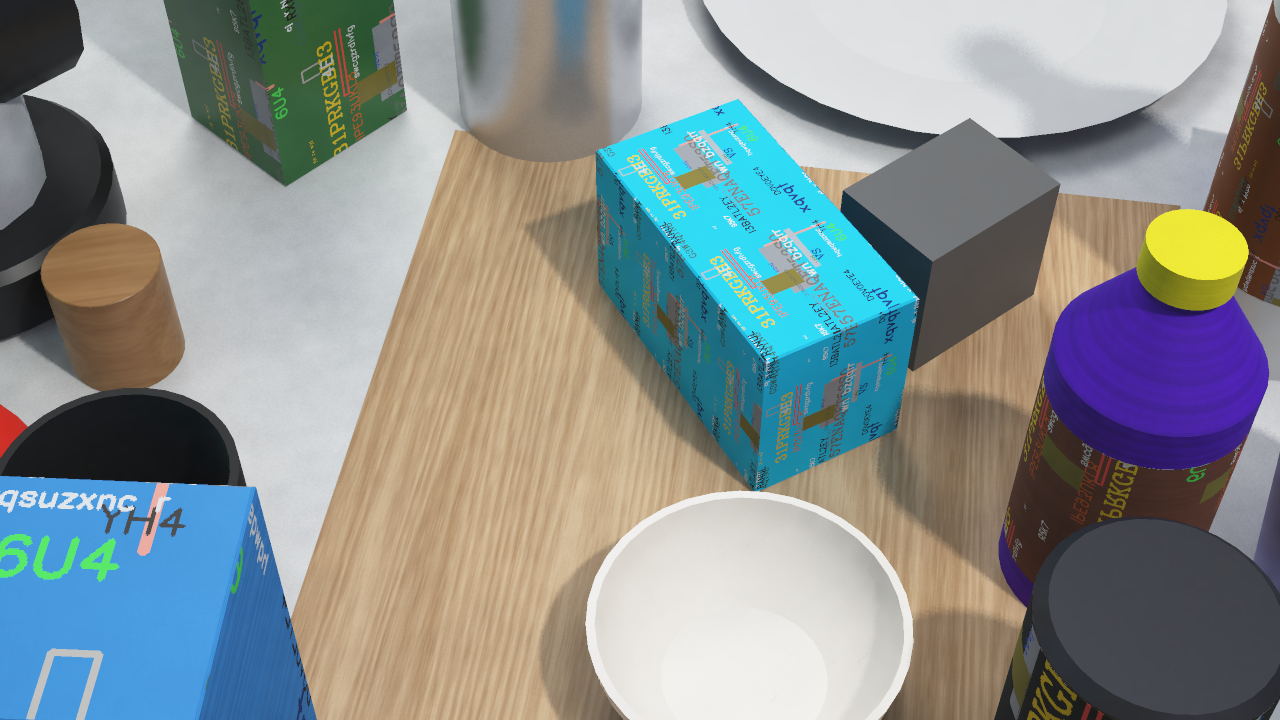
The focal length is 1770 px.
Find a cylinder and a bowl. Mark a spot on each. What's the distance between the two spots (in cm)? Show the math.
Cylinder: at (114, 306), depth ≈ 66.6 cm
Bowl: at (748, 615), depth ≈ 62.7 cm
Offset across the image ≈ 26.1 cm
Depth offset = 66.6 − 62.7 = 3.9 cm
Distance = √(offset across the image² + depth offset²) = √(26.1² + 3.9²) = 26.4 cm
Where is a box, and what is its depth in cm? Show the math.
Pixel: (752, 292)
Edges: (642, 134), (870, 440)
Apparent span = √((870 − 642)² + (440 − 134)²) = 382 px
Physical span ≈ 14.8 cm
Distance = focal length × physical span / apparent span = 1770 × 14.8 / 382 = 68.6 cm
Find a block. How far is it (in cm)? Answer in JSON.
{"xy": [957, 230], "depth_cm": 67.3}
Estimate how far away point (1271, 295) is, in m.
0.68
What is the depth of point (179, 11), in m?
0.76
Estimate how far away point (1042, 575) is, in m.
0.51
